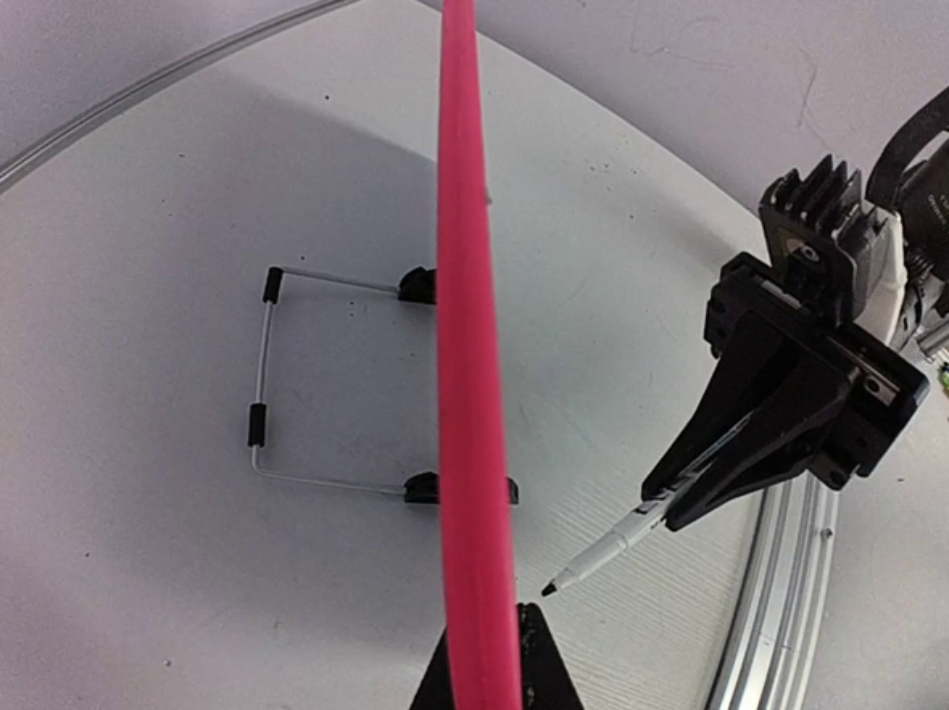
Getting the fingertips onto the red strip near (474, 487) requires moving zero centimetres left, five centimetres up and two centimetres back.
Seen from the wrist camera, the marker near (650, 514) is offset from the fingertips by five centimetres right.
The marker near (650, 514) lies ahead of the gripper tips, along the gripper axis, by eight centimetres.
